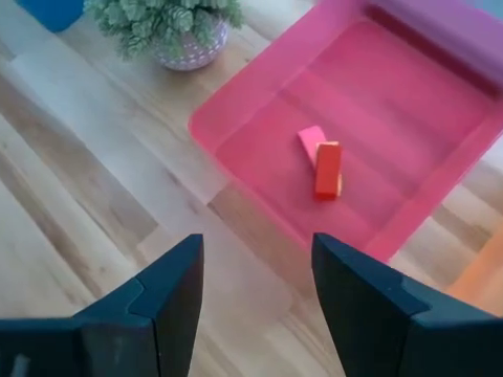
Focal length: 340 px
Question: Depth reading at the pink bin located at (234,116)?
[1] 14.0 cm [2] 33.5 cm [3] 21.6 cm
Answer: 2

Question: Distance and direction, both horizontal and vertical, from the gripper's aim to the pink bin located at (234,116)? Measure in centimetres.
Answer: 0.7 cm left, 0.5 cm up

